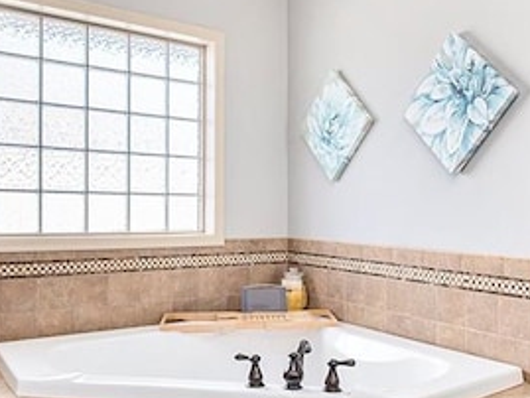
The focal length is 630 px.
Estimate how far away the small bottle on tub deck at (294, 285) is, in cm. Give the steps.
Endpoints: (289, 266), (300, 310)
Actual span: about 24.5 cm
Span in pixels = sqrt((300 - 289)^2 + (310 - 266)^2) = 45 px
Depth = focal length * actual span / span in pixels = 630 * 24.5 / 45 = 343.0 cm
